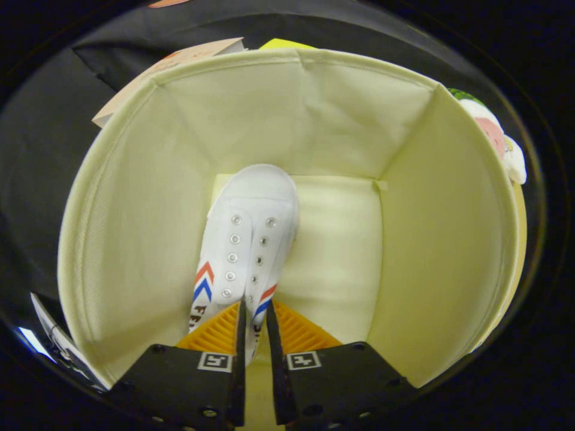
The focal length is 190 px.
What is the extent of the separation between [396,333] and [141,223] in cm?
22.5

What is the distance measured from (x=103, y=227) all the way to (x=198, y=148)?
0.381 feet

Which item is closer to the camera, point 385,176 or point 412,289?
point 412,289

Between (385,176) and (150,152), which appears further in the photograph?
(385,176)

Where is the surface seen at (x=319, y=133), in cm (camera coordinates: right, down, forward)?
(2.7, -7.4, 13.9)

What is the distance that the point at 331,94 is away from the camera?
99mm

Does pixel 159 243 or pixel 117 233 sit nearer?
pixel 117 233

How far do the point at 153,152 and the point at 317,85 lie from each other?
0.386ft

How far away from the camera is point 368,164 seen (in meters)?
0.17

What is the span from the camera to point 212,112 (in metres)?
0.12

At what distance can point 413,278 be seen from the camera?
0.12 meters

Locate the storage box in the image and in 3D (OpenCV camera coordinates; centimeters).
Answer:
[140, 197], at (-9.1, -1.4, 9.5)

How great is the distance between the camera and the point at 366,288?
6.96 inches

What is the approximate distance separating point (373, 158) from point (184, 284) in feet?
0.73

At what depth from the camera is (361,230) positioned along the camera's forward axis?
194mm

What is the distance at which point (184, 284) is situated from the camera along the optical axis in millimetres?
149

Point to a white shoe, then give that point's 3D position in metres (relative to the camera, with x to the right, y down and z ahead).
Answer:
[248, 233], at (-0.029, 0.016, 0.141)

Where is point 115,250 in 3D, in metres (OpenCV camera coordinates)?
(-0.097, 0.023, 0.076)

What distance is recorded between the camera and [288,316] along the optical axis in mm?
112
